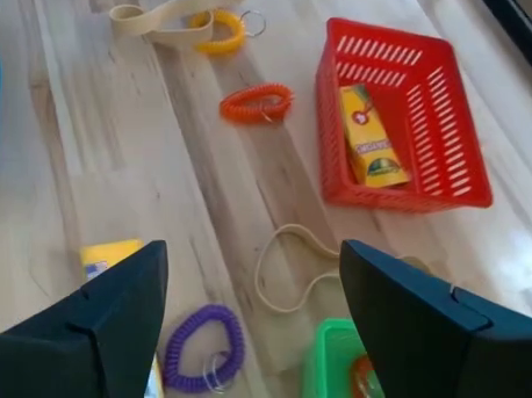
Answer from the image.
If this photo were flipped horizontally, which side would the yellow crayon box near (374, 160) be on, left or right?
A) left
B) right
A

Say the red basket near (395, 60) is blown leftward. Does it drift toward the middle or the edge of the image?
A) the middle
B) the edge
A

